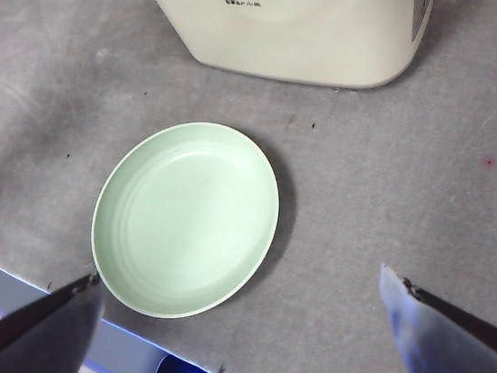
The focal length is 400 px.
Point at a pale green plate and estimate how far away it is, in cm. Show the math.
Location: (184, 223)
Edges: (112, 292), (257, 147)
Size in the image = √((257 − 112)² + (292 − 147)²) = 205 px
Physical size ≈ 19.8 cm
Depth = focal length × physical size / size in the image = 400 × 19.8 / 205 = 38.6 cm
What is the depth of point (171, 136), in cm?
43.0
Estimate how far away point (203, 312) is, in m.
0.381
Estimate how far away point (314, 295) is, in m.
0.356
